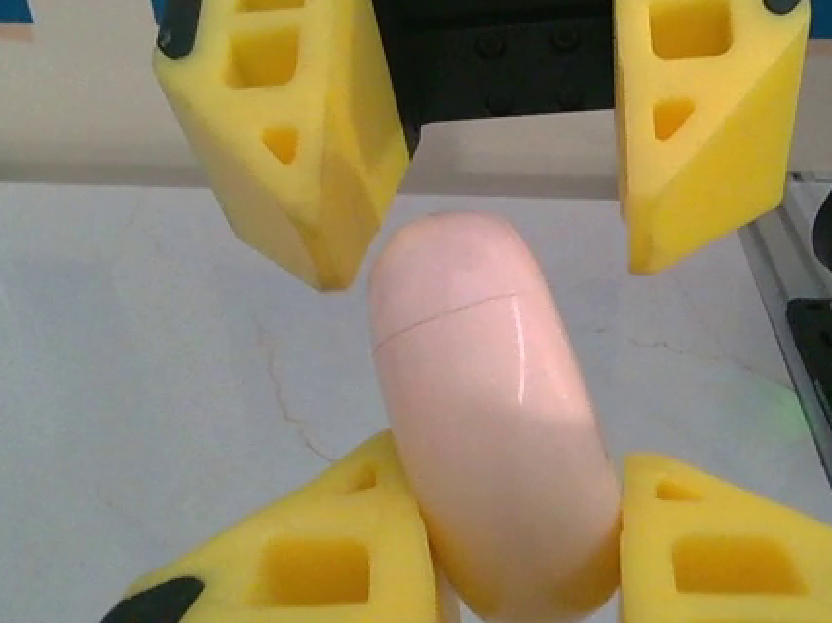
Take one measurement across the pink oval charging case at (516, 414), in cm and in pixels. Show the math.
Physical span ≈ 1.9 cm
Opposite edges: (399, 455), (587, 390)
Span in pixels = √((587 - 399)² + (455 - 390)²) = 199 px
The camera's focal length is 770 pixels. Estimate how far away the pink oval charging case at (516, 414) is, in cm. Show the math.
Depth = focal length × physical span / span in pixels = 770 × 1.9 / 199 = 7.4 cm
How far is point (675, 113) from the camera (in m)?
0.10
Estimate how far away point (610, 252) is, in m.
0.58
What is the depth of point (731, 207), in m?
0.10
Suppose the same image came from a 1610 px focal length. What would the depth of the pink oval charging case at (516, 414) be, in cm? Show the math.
Depth = focal length × physical span / span in pixels = 1610 × 1.9 / 199 = 15.4 cm
